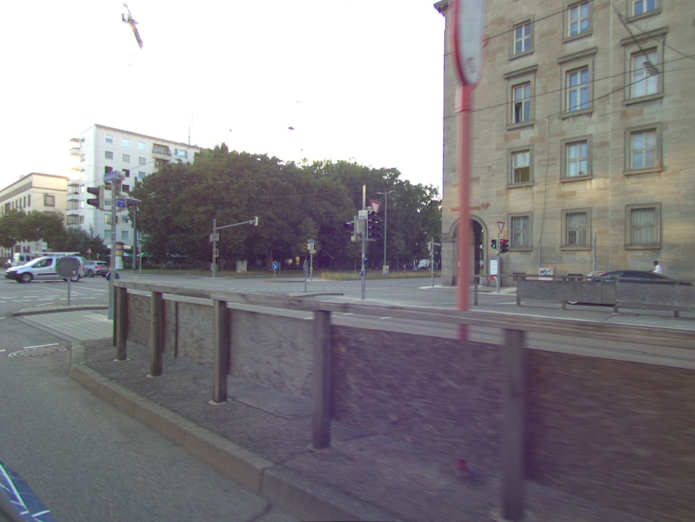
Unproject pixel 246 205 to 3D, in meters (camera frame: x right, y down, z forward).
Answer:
(-12.52, -6.67, 53.56)

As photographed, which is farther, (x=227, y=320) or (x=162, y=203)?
(x=162, y=203)

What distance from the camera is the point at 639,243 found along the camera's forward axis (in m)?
23.9

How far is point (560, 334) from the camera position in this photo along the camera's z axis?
9.74 m

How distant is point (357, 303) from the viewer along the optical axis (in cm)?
1592

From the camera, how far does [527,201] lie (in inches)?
1098

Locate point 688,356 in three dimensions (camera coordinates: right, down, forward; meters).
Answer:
(5.83, 1.58, 7.41)

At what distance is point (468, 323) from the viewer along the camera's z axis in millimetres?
11235

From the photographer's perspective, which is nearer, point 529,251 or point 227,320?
point 227,320

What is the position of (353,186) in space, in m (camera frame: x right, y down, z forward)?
(1.06, -13.19, 79.49)

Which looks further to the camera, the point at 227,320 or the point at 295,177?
the point at 295,177

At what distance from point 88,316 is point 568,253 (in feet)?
82.4

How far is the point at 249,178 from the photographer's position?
175 feet

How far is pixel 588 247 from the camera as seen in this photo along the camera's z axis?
83.2 feet

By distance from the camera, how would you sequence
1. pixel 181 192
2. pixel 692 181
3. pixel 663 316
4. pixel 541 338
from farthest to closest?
pixel 181 192, pixel 692 181, pixel 663 316, pixel 541 338

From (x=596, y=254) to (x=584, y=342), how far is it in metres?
16.3

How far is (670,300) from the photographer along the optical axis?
11.8 meters

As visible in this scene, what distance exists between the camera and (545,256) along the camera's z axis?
1066 inches

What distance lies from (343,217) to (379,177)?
52.5 ft

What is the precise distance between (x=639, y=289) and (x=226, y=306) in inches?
501

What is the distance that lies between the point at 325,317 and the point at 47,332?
629 centimetres

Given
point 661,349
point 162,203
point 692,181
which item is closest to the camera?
point 661,349

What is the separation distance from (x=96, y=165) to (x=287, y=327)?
3182 inches
